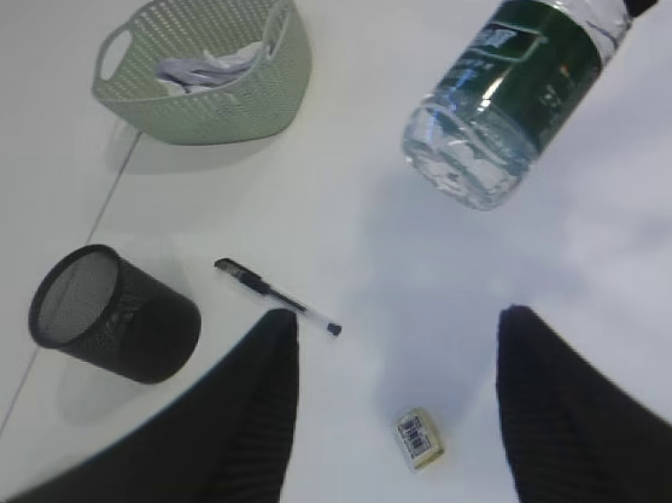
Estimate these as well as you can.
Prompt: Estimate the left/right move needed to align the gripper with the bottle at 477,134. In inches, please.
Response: 1.3 inches right

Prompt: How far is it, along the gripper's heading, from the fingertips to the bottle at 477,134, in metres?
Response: 0.120 metres

